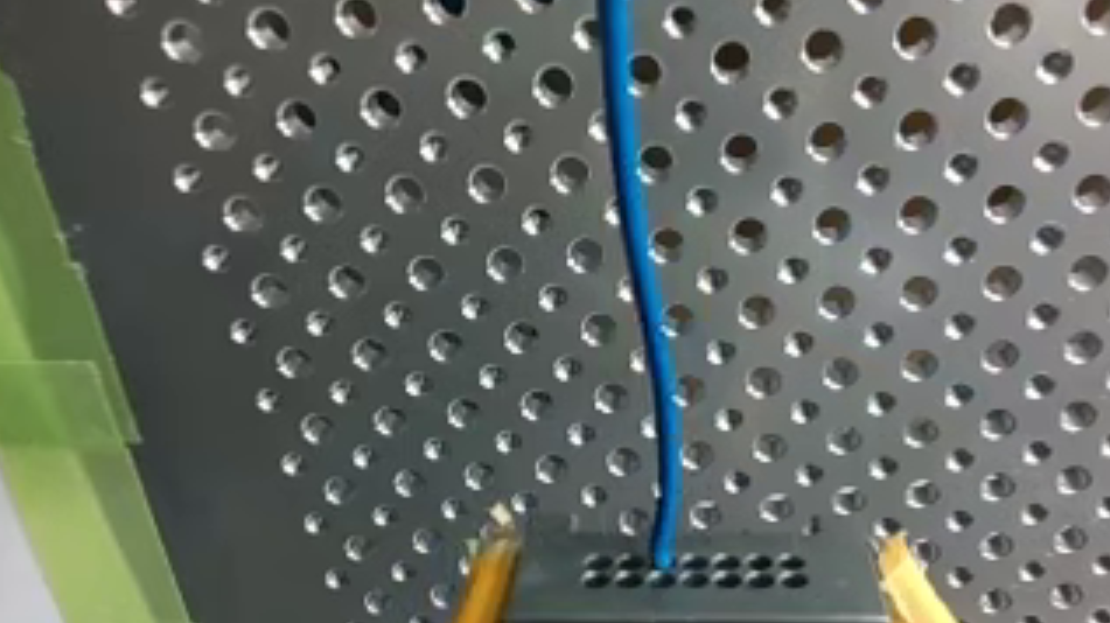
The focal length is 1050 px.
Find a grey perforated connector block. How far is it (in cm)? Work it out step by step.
Position in the image: (765, 617)
Edge pixels: (510, 605), (888, 621)
Size in pixels = √((888 − 510)² + (621 − 605)²) = 378 px
True size ≈ 4.0 cm
Depth = focal length × true size / size in pixels = 1050 × 4.0 / 378 = 11.1 cm
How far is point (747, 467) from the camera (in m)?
0.288
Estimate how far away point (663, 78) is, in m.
0.236
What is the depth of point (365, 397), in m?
0.280
